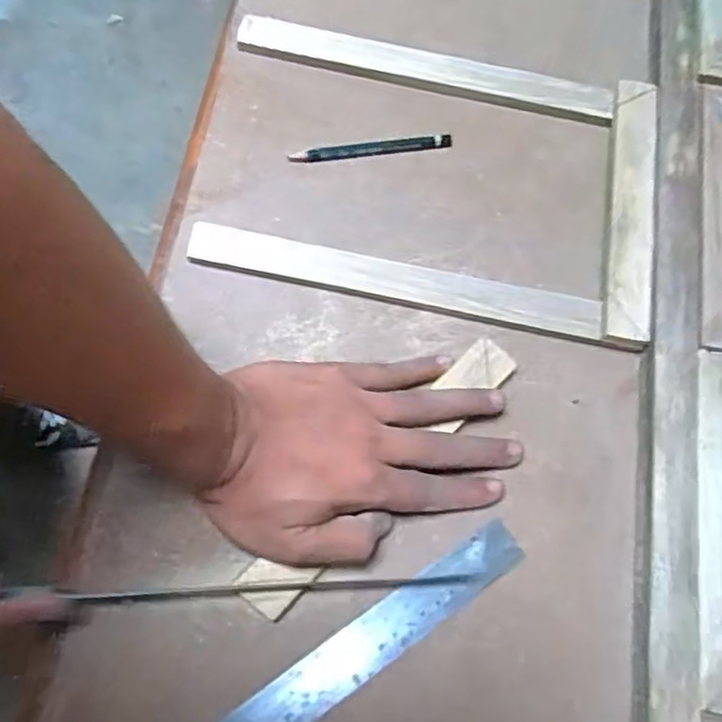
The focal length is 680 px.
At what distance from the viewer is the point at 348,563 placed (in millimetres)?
384

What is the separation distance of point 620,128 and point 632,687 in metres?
0.365

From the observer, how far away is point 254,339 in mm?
422

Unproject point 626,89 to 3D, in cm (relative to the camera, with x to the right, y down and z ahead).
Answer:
(19.2, -19.6, 49.0)

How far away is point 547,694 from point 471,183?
32.3cm

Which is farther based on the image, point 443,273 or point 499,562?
point 443,273

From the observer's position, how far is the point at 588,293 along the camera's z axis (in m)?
0.439

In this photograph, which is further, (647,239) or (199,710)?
(647,239)

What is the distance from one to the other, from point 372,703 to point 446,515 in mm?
108

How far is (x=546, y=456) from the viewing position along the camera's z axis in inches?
16.52

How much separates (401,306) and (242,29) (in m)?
0.235

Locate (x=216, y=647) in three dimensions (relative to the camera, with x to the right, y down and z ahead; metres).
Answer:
(-0.078, 0.155, 0.366)

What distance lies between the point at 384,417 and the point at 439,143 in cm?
20.8

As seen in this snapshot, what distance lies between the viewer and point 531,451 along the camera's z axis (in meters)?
0.420

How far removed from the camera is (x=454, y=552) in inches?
15.47

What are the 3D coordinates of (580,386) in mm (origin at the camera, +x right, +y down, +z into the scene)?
(140, 16, 433)

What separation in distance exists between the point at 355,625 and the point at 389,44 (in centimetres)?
38.9

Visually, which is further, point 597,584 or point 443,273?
point 443,273

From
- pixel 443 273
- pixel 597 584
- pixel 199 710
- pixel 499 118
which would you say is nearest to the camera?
pixel 199 710

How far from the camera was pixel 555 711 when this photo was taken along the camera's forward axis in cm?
37.5

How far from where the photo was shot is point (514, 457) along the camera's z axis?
40.3 cm

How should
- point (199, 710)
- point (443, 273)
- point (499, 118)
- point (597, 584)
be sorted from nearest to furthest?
point (199, 710)
point (597, 584)
point (443, 273)
point (499, 118)

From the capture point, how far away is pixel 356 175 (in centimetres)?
46.0
